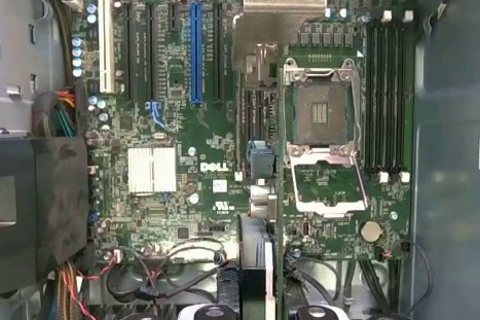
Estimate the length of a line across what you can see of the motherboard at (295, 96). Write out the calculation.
True span ~ 30.8 cm
Endpoints: (83, 95), (412, 98)
Apparent span = sqrt((412 - 83)**2 + (98 - 95)**2) = 329 px
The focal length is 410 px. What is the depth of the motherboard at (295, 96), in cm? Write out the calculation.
Depth = focal length * true span / apparent span = 410 * 30.8 / 329 = 38.4 cm
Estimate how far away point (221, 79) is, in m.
0.376
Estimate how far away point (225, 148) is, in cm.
38.2
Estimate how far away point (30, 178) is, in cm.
26.2
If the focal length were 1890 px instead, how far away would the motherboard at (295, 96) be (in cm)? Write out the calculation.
Depth = focal length * true span / apparent span = 1890 * 30.8 / 329 = 176.9 cm
